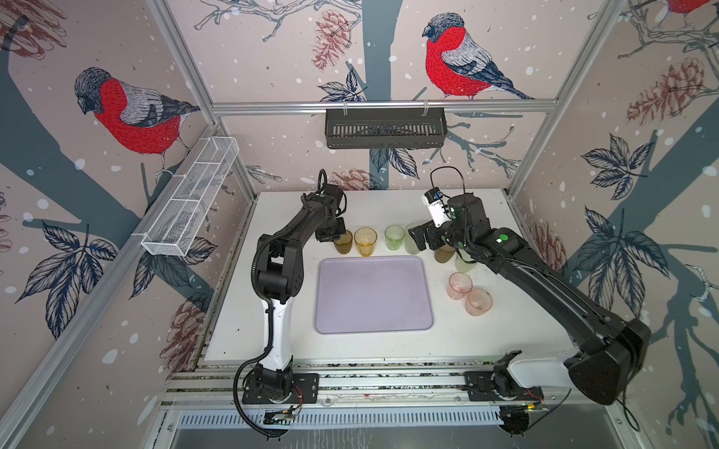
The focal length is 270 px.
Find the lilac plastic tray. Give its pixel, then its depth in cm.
(377, 294), 91.1 cm
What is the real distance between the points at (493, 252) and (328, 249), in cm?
66.6
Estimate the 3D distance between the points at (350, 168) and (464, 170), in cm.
49.7
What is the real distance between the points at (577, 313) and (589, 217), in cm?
52.9
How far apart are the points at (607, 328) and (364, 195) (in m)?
0.966
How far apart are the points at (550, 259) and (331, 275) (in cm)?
81.3
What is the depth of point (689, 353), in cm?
56.7
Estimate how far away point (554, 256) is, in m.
0.983
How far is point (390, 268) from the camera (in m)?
0.983
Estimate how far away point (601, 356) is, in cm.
38.9
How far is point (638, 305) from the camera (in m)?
0.670
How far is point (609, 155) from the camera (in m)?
0.739
